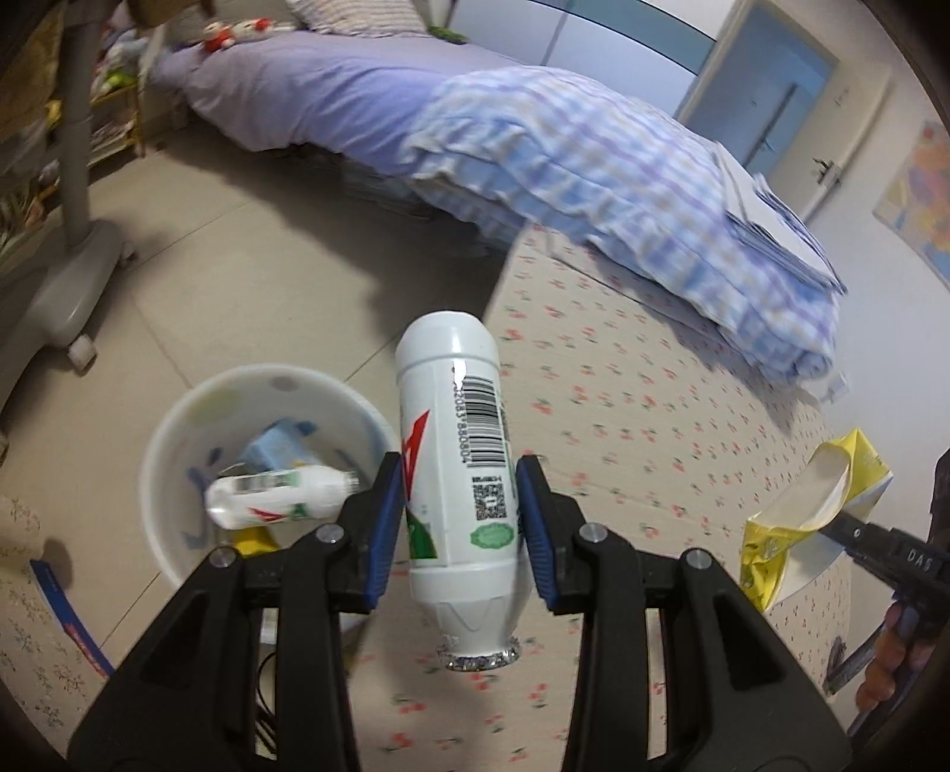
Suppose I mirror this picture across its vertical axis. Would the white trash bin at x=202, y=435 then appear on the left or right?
Right
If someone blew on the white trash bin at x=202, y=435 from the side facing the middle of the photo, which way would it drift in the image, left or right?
Left
